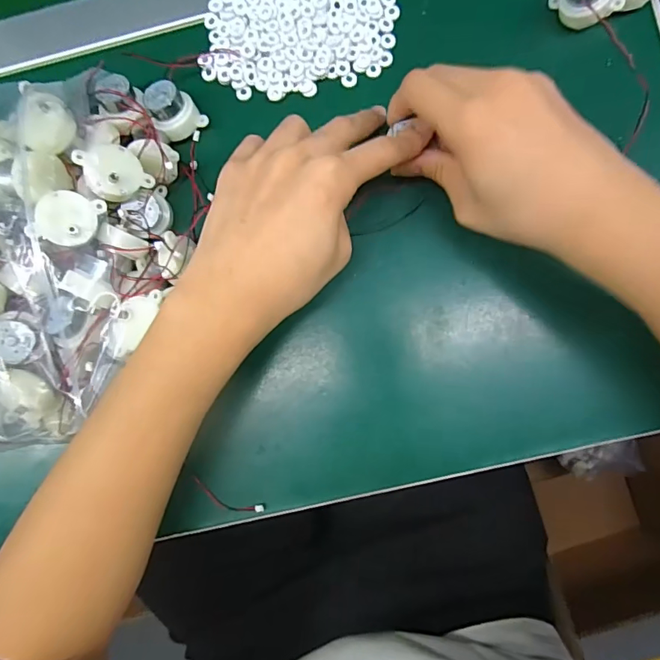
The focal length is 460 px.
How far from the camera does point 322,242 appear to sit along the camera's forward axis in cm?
23.8

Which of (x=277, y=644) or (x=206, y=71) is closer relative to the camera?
(x=206, y=71)

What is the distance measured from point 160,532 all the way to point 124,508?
5.4 cm

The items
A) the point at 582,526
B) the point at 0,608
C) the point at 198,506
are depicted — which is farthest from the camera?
the point at 582,526

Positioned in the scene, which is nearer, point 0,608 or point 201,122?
point 0,608

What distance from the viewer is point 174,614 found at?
45.0cm

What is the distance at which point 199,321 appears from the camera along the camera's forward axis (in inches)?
8.86

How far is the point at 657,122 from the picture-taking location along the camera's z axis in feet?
1.021

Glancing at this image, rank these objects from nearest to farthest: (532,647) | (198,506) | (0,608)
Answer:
(0,608) → (198,506) → (532,647)

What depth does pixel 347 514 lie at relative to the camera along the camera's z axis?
16.85 inches

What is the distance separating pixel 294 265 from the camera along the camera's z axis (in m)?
0.234

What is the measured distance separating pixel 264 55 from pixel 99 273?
0.185 metres

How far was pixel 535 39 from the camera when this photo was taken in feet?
1.014

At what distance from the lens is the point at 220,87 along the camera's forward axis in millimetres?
320

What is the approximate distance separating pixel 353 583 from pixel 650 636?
0.545m

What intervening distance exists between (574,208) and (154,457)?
25.0 centimetres

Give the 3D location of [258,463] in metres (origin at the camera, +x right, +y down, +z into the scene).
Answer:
(-0.048, 0.090, 0.307)

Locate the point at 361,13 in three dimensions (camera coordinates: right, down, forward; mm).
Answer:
(22, -217, 313)

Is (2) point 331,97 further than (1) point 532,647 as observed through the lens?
No

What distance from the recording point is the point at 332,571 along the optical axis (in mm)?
422

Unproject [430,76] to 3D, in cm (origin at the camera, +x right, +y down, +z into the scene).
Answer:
(5.3, -13.5, 24.3)

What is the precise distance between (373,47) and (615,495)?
1.302 m

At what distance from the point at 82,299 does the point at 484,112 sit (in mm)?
236
